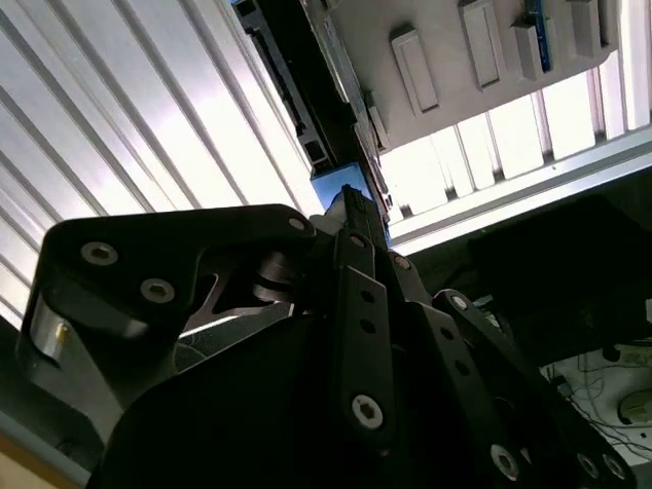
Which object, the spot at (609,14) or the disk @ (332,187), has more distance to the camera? spot at (609,14)
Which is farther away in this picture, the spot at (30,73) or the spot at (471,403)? spot at (30,73)
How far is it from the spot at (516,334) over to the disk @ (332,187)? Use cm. 105.9
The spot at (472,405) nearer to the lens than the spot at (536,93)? yes
